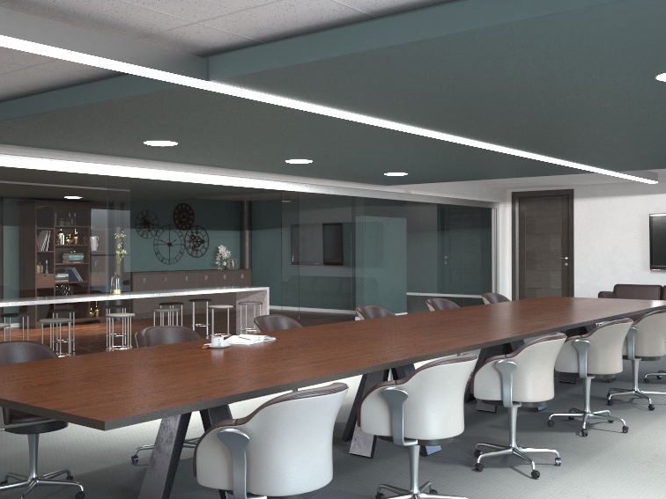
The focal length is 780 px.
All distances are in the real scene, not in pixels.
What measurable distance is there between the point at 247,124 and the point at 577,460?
2.87m

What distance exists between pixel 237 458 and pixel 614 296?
29.7ft

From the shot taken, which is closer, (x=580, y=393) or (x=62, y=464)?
(x=62, y=464)

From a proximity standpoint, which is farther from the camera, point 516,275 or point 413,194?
point 516,275

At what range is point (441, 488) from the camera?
4016 millimetres

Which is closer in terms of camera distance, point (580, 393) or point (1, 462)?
point (1, 462)

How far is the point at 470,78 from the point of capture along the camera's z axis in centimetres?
365

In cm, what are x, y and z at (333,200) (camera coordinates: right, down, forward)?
(1, -59, 929)

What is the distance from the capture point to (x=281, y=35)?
3.49m

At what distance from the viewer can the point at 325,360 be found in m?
3.71

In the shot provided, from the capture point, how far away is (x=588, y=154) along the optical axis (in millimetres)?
6639

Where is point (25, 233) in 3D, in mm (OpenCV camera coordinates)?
(-2438, -126, 6201)

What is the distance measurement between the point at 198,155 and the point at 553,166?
3.46 metres

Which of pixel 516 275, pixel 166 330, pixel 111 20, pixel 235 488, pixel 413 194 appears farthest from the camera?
pixel 516 275

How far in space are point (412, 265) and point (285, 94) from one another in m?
6.85

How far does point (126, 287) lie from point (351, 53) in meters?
4.40

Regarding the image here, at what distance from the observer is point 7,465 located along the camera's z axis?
4.47 metres

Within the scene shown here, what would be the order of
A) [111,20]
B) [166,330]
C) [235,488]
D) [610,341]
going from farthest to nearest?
[610,341]
[166,330]
[111,20]
[235,488]

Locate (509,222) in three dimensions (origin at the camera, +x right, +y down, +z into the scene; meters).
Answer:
(2.88, -0.44, 12.70)

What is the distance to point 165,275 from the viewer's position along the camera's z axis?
1421cm

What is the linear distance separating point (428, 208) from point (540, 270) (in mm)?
2596

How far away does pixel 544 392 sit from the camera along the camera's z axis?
426 centimetres

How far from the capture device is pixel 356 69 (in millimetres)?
3470
